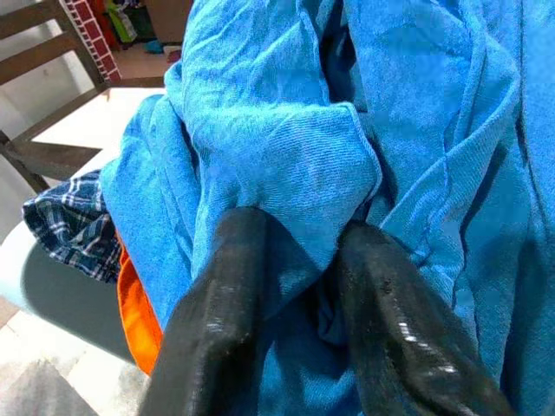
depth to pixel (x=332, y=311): 4 in
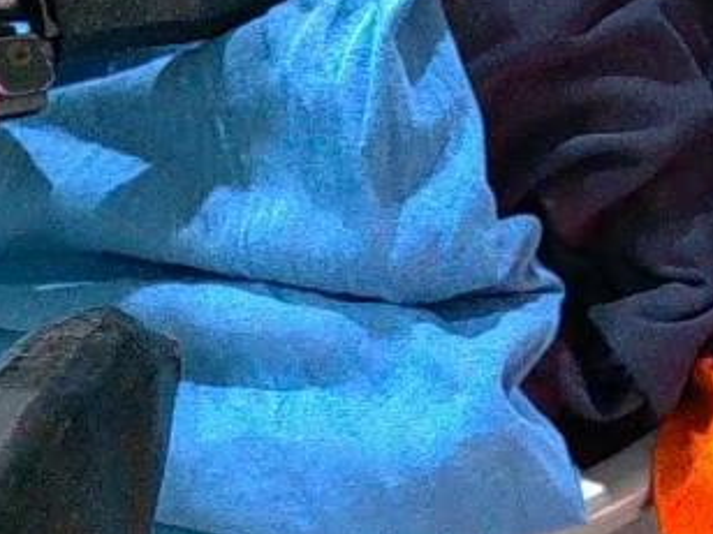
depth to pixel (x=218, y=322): 9 in
